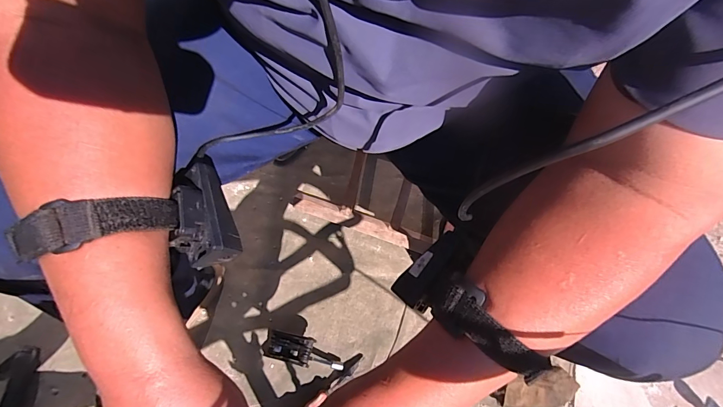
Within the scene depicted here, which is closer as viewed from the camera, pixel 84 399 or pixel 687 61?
pixel 687 61

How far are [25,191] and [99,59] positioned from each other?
0.083 metres

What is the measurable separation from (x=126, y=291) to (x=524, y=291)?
228 mm

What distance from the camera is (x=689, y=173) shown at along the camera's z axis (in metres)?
0.186

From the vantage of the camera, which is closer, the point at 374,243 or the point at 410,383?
the point at 410,383

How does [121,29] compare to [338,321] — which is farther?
[338,321]

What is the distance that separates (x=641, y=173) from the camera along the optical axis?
0.200m

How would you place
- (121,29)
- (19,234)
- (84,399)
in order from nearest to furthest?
(19,234), (121,29), (84,399)

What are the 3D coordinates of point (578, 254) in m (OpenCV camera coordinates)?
(0.126, 0.030, 0.218)

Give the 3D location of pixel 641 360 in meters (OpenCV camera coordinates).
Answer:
(0.194, 0.109, 0.262)

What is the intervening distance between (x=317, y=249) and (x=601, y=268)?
568mm

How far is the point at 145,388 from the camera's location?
0.195m

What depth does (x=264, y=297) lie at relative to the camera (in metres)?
0.693

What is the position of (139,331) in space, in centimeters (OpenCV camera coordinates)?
(-11.7, 6.8, 19.9)

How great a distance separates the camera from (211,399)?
0.210 m

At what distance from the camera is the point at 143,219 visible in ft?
0.724

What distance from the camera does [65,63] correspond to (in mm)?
200

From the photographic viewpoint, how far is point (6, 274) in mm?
270

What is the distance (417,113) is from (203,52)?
7.40 inches

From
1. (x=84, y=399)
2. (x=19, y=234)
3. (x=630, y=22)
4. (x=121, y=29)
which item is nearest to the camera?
(x=630, y=22)

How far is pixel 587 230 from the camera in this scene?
0.216 meters

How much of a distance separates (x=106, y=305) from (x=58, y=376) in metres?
0.594

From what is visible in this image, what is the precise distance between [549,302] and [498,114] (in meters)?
0.232
